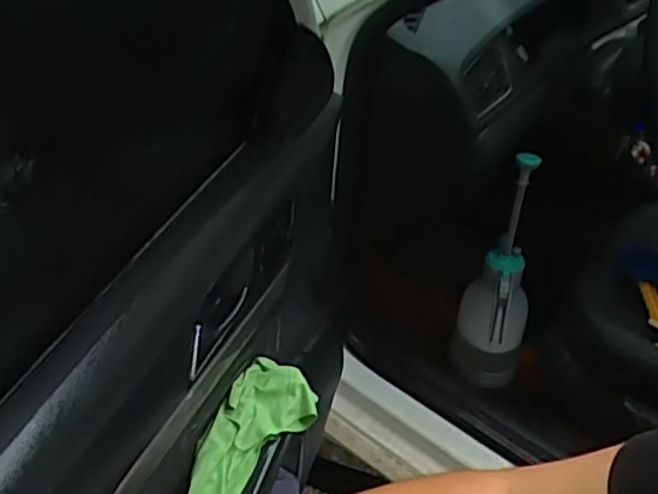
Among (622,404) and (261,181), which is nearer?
(261,181)

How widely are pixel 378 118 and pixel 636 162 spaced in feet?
1.80

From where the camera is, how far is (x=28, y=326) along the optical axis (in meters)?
0.81

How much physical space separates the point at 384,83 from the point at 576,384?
1.816ft

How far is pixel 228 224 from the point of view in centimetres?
62.4

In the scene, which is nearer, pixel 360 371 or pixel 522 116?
pixel 522 116

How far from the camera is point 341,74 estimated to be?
104.1cm

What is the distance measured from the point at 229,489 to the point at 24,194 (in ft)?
1.19

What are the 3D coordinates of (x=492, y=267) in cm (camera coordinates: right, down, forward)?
(28.9, 3.7, 119.7)

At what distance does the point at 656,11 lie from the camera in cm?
100.3

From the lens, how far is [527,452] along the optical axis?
109.6 centimetres

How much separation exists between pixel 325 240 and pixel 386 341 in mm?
246

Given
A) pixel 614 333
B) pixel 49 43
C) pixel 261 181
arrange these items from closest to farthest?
pixel 49 43
pixel 261 181
pixel 614 333

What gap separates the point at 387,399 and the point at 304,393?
1.764 feet

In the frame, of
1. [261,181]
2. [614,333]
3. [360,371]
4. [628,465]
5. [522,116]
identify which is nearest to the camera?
[628,465]

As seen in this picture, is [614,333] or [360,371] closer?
[614,333]

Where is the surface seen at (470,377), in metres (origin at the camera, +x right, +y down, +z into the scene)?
(0.266, 0.245, 1.277)

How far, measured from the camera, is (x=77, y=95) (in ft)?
2.06

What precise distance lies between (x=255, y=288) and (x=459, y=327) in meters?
0.70

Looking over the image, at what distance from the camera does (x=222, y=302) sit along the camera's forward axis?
64.9 centimetres

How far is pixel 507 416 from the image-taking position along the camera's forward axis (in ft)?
3.86

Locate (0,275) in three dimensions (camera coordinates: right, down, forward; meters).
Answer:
(-0.366, 0.031, 0.756)

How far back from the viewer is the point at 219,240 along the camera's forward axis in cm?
62.7
